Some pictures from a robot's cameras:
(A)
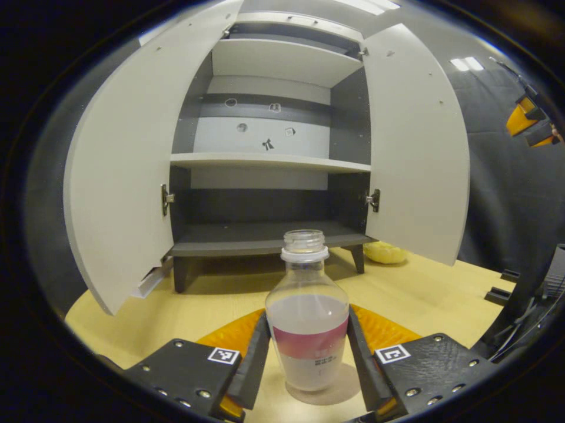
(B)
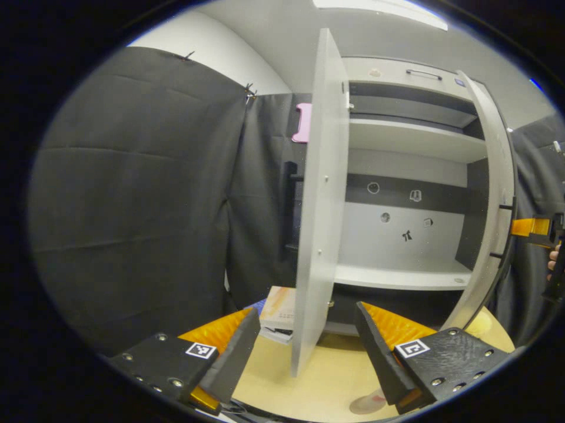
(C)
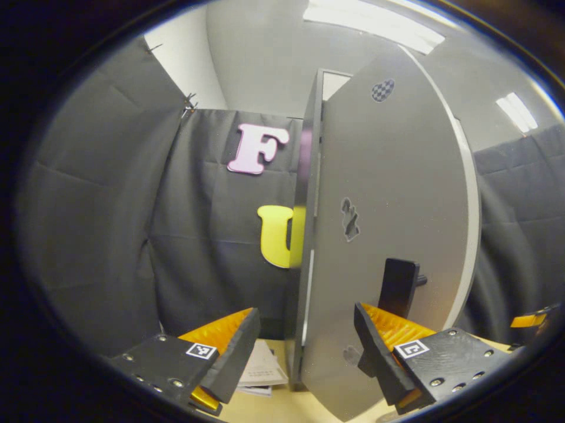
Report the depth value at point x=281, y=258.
84.8cm
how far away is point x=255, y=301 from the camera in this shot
78.3cm
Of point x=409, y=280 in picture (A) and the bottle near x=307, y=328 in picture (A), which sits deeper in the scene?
point x=409, y=280 in picture (A)
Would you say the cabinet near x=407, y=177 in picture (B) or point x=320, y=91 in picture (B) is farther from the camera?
the cabinet near x=407, y=177 in picture (B)
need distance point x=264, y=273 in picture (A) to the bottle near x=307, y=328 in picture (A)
42.4cm
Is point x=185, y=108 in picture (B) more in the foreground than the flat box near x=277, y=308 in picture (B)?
no
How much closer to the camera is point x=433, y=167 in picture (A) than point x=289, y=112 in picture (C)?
198.3cm
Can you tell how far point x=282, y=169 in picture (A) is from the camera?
59.5cm
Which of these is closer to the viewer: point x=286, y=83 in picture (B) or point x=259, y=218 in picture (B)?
point x=259, y=218 in picture (B)
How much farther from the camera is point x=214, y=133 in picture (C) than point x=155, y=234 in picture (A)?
68.6cm
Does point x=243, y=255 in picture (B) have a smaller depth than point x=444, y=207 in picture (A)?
no
